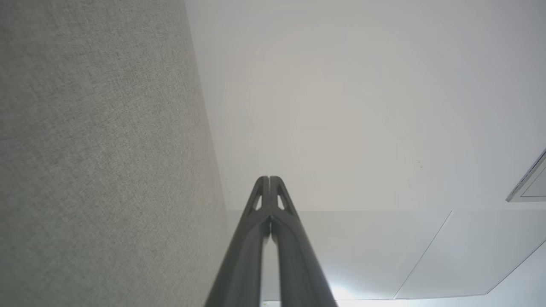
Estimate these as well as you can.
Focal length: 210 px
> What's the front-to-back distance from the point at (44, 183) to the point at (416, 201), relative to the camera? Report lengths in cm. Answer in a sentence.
Taking the point at (44, 183) as the reference, the point at (416, 201) is farther away by 49.9 cm.
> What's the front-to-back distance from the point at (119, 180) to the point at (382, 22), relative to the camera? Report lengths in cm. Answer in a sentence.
Taking the point at (119, 180) as the reference, the point at (382, 22) is farther away by 22.7 cm.
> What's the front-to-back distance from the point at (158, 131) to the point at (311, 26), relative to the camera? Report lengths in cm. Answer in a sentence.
Taking the point at (158, 131) as the reference, the point at (311, 26) is farther away by 18.4 cm.
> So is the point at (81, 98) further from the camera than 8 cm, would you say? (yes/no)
Yes.
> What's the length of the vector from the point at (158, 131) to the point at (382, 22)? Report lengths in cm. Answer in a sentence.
As the crow flies, the point at (158, 131) to the point at (382, 22) is 44.7 cm.
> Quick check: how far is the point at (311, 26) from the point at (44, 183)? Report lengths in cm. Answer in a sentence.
Between the point at (311, 26) and the point at (44, 183), the distance is 45.7 cm.
